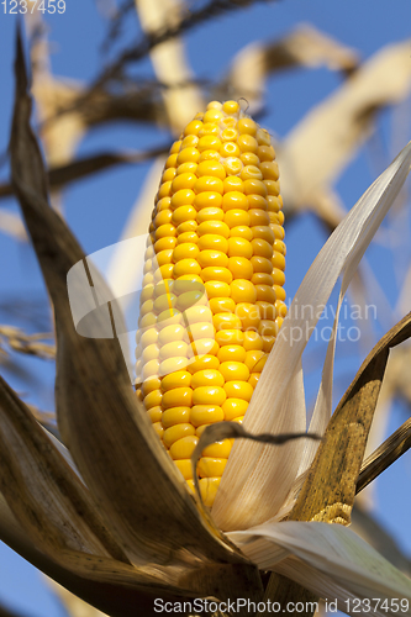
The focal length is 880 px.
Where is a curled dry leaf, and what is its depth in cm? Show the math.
Location: (104, 394)
Opposite edges: (19, 42), (167, 560)
Span in pixels = sqrt((167 - 19)^2 + (560 - 42)^2) = 539 px
Physical span: about 18.5 cm
Distance = focal length * physical span / span in pixels = 880 * 18.5 / 539 = 30.2 cm
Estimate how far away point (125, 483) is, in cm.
30.6
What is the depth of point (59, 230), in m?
0.287
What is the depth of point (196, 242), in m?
0.403
